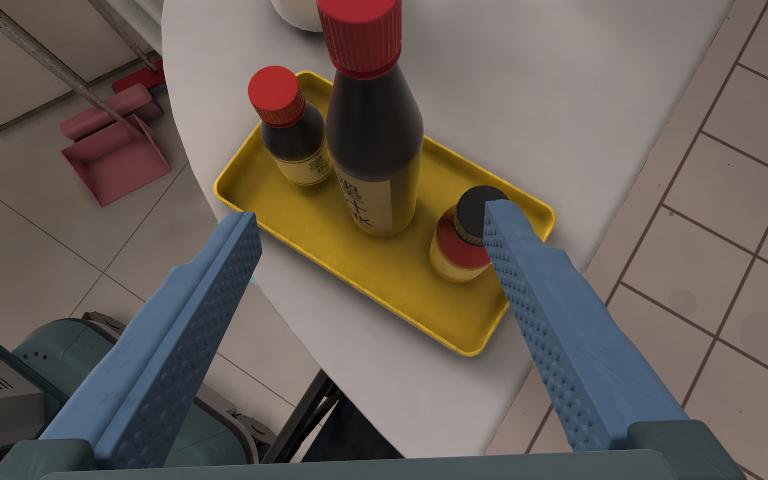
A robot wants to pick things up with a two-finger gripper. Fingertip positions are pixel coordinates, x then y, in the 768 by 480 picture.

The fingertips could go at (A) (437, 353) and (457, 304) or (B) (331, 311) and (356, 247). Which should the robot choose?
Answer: B

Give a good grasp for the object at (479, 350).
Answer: [[363, 314], [376, 276]]

